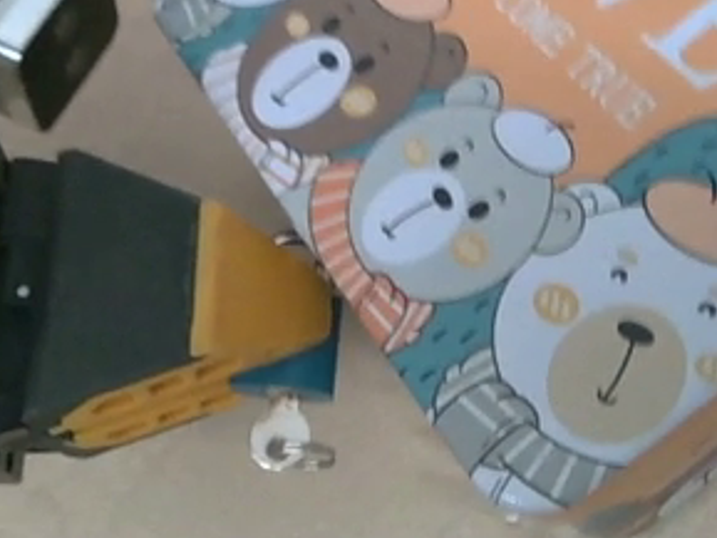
range the orange tin box @ column 683, row 70 to the spot at column 152, row 283 (centimeters) = 11.6
viewer distance to the orange tin box @ column 683, row 70 (centimeters) = 19.3
the spot at column 507, row 474 camera range (centimeters) = 18.6
the spot at column 239, row 90 distance to camera (centimeters) = 24.0
the spot at column 152, row 283 depth (centimeters) = 20.6
